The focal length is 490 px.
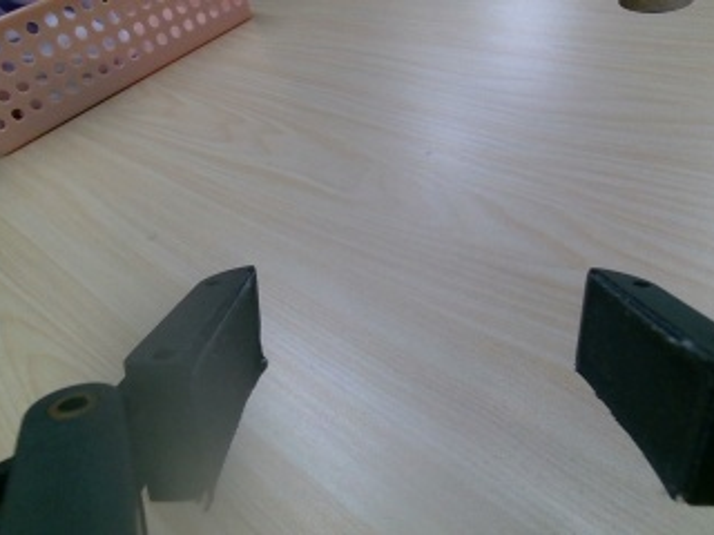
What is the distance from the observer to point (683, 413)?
2.69 inches

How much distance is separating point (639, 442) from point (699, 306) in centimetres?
12.6

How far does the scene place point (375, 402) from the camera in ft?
0.59

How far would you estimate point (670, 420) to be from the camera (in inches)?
2.81

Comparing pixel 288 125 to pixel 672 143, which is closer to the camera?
pixel 672 143

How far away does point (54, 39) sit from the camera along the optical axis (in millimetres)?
379

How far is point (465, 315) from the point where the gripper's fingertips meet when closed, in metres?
0.09

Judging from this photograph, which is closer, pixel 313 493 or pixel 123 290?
pixel 313 493

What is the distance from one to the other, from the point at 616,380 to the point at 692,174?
0.616 feet

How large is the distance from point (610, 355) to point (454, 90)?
0.27 m

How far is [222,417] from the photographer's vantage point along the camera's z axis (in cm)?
7.8

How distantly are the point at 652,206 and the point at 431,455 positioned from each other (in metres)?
0.15

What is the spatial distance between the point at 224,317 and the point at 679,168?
0.775ft

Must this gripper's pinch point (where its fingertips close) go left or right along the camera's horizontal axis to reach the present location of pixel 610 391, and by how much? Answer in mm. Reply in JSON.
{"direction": "right", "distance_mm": 34}

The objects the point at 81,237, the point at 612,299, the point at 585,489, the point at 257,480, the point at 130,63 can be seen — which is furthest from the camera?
the point at 130,63

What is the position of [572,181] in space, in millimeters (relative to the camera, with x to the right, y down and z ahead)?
(107, -43, 236)

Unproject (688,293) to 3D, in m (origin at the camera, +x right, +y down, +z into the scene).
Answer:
(0.128, 0.010, 0.180)

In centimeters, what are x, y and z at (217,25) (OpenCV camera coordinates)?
(-13.4, -23.4, 47.2)

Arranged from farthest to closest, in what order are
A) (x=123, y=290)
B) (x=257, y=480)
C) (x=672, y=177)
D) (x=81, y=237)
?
(x=81, y=237) → (x=123, y=290) → (x=672, y=177) → (x=257, y=480)

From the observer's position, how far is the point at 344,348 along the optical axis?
0.20 m

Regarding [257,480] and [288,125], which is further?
[288,125]

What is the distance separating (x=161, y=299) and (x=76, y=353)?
4.3 cm

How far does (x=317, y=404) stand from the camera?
183 mm

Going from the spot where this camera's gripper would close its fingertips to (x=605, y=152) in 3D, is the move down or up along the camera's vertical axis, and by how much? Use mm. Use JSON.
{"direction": "up", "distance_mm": 66}

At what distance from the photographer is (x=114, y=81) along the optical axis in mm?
424

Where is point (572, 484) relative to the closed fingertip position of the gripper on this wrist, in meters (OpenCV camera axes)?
(0.052, 0.060, 0.033)

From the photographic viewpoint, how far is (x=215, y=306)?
3.28 inches
